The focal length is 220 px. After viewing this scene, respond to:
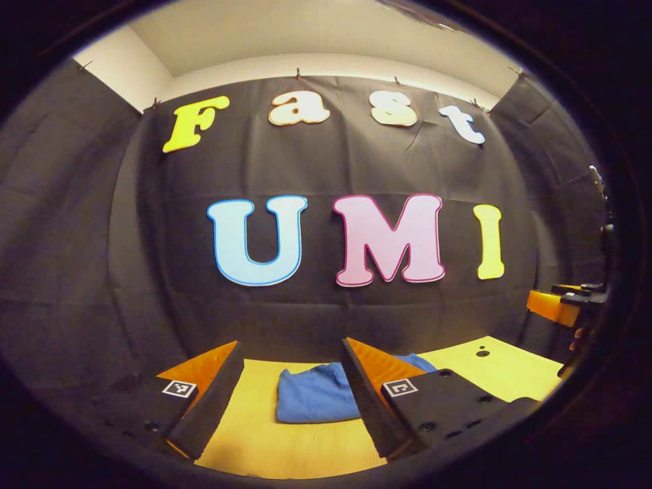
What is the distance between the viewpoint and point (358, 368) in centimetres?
9.6

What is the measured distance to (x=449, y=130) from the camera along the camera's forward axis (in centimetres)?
62.4

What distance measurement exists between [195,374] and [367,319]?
2.002ft

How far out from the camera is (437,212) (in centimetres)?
61.6

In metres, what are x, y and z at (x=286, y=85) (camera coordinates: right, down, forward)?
(-0.123, -0.762, 0.667)

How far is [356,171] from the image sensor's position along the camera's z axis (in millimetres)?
639

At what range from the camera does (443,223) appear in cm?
61.7

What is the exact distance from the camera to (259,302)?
0.635 metres

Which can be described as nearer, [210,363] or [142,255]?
[210,363]

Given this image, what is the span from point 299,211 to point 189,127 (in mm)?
627

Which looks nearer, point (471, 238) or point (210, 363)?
point (210, 363)

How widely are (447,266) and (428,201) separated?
23.6 centimetres

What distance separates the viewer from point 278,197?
25.08 inches

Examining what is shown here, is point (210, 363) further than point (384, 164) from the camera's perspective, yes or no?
No

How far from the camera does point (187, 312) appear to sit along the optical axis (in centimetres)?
63.8

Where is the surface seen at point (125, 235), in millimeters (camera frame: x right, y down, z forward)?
(-705, -44, 526)

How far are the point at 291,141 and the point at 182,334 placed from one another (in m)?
0.911

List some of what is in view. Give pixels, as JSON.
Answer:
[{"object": "table", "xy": [277, 448]}]
